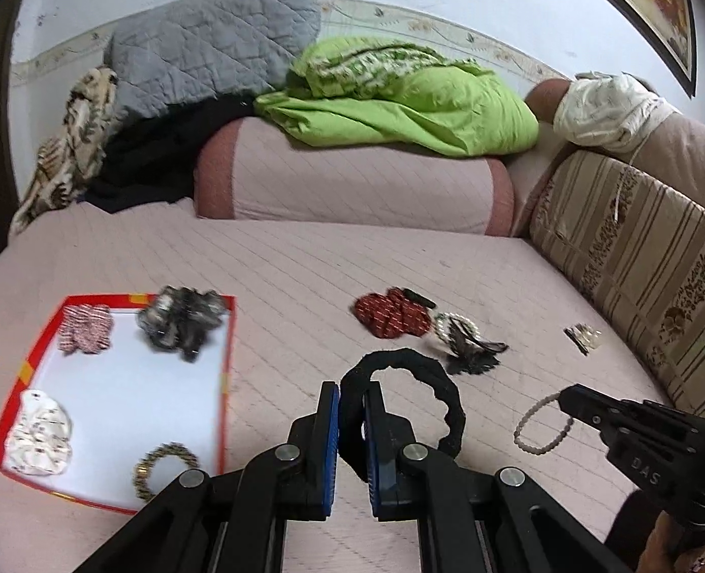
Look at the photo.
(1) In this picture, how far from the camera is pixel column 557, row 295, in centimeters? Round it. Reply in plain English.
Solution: Seen from the camera, pixel column 557, row 295 lies at a depth of 56 centimetres.
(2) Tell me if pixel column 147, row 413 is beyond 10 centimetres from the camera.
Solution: yes
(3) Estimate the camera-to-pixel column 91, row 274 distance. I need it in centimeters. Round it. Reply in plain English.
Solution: Seen from the camera, pixel column 91, row 274 lies at a depth of 39 centimetres.
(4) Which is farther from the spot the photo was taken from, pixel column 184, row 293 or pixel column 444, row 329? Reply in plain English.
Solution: Between pixel column 184, row 293 and pixel column 444, row 329, the greater distance from the camera belongs to pixel column 444, row 329.
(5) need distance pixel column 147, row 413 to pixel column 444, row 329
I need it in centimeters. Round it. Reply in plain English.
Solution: Straight-line distance, pixel column 147, row 413 to pixel column 444, row 329: 38 centimetres.
